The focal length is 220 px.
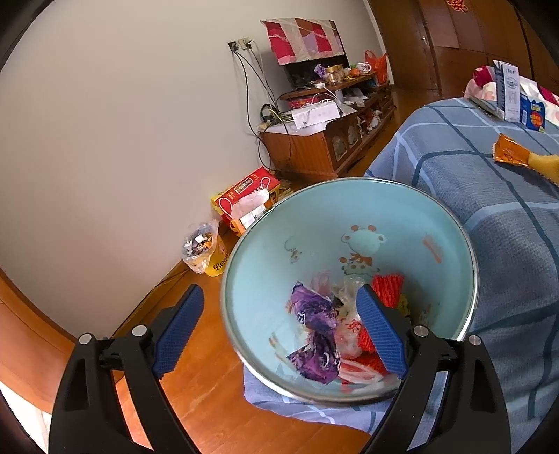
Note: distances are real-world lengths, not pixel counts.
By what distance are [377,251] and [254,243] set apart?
0.571 feet

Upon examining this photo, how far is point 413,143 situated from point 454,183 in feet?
0.371

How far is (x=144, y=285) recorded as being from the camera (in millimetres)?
1036

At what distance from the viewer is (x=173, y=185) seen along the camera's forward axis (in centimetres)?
104.5

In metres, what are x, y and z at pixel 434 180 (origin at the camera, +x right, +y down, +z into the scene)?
(0.163, -0.053, 0.182)

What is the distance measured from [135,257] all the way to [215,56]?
125.2cm

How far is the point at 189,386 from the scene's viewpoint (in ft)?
2.190

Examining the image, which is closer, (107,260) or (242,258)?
(242,258)

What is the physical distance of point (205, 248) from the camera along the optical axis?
3.247 feet

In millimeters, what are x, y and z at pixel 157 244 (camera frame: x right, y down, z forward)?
(-675, 83, 1055)

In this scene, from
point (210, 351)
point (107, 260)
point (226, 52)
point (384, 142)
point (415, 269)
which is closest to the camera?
point (415, 269)

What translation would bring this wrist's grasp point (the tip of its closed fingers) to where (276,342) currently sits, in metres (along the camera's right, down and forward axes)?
(-0.004, 0.089, 0.086)

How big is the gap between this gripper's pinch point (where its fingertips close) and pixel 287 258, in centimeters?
14.4

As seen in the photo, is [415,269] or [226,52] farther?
[226,52]

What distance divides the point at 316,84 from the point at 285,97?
9.43 inches

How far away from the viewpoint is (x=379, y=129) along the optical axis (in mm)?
1515

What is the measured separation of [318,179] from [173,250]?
96.9 cm

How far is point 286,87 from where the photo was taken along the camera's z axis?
131.7 cm

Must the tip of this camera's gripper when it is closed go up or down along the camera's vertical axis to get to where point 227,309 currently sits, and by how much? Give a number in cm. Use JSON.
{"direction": "down", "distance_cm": 3.0}

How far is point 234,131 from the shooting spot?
120.4 cm

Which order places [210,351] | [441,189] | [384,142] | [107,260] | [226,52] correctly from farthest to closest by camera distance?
[384,142], [226,52], [107,260], [210,351], [441,189]

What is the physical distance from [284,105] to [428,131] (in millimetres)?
1360

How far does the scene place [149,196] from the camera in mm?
964

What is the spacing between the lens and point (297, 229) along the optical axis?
269 mm

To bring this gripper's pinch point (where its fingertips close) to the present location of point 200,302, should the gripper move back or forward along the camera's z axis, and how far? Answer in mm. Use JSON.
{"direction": "back", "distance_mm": 28}

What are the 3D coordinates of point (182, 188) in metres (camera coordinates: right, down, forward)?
(-0.535, -0.230, 1.085)

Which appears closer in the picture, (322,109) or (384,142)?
(322,109)
